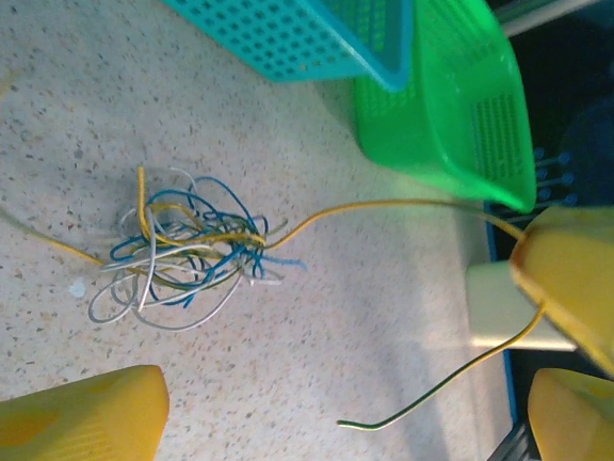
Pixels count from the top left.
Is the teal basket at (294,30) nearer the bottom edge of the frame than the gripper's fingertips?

No.

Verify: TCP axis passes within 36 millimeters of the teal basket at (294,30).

No.

